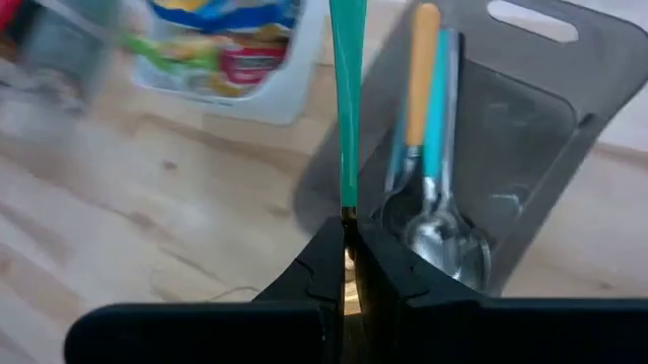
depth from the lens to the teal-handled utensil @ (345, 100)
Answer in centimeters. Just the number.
9

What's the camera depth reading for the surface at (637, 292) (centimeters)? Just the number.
22

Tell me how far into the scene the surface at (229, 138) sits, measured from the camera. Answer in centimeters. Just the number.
34

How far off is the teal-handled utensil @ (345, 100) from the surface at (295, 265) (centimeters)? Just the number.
5

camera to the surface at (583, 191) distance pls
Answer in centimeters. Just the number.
24

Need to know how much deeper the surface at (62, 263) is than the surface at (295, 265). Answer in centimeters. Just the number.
31

